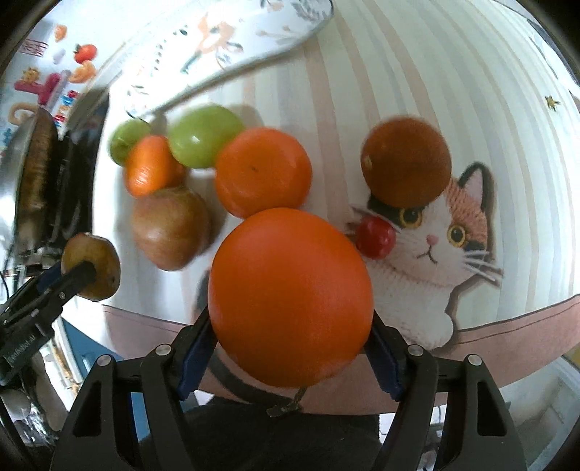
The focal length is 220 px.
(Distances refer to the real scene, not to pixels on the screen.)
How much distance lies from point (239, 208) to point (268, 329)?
0.245 feet

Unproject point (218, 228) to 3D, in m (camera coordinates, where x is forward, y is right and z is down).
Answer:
(0.178, -0.057, -0.015)

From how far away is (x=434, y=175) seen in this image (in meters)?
0.092

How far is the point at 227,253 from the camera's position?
0.084m

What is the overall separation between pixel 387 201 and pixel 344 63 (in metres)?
0.131

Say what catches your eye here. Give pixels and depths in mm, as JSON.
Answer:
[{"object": "small red tomato", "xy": [376, 236], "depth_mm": 123}, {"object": "dark brown fruit", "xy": [405, 161], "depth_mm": 92}]

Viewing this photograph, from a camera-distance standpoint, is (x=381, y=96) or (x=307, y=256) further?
(x=381, y=96)

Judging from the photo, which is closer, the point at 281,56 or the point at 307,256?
the point at 307,256

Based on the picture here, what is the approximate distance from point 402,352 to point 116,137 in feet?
0.939

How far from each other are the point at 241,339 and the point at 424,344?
13.4cm

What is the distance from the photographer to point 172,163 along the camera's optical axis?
0.536ft

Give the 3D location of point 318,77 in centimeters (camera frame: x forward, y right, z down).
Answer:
(14.5, 2.5, -13.9)

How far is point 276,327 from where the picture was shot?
0.238 ft

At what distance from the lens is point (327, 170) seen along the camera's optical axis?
149 mm

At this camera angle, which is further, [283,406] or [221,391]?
[221,391]

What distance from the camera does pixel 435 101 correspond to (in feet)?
0.386

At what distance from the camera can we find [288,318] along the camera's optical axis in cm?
7.2

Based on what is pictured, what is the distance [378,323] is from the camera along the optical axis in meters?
0.089
